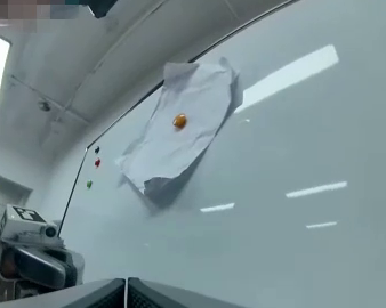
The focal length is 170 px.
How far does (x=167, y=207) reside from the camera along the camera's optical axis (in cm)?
25.8

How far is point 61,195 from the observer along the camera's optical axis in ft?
5.299

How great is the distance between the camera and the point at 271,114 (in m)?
0.254

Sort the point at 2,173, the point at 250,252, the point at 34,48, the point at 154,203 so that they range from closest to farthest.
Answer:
the point at 250,252 < the point at 154,203 < the point at 34,48 < the point at 2,173

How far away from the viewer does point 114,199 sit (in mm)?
353

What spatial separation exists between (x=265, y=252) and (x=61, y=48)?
7.786ft

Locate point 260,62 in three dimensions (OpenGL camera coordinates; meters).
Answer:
(0.131, 0.170, -0.327)

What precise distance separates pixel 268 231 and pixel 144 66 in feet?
6.641

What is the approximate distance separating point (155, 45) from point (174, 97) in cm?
158.4

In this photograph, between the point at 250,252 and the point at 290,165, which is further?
the point at 290,165

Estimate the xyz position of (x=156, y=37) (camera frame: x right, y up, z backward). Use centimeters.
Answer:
(-26.9, 115.3, -159.5)

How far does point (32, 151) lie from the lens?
96.47 inches

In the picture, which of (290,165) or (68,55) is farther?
(68,55)

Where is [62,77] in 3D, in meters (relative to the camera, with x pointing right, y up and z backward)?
(-1.517, 1.062, -1.741)

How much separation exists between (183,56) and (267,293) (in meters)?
1.971

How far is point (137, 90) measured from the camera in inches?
75.26

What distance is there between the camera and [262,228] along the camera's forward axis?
0.175m

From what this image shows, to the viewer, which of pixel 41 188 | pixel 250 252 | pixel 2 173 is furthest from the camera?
pixel 41 188

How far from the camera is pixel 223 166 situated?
0.813 ft

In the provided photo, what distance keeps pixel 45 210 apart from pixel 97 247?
2.375 m

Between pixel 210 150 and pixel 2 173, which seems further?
pixel 2 173

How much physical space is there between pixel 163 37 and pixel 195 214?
6.074ft

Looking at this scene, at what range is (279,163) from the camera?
208 millimetres
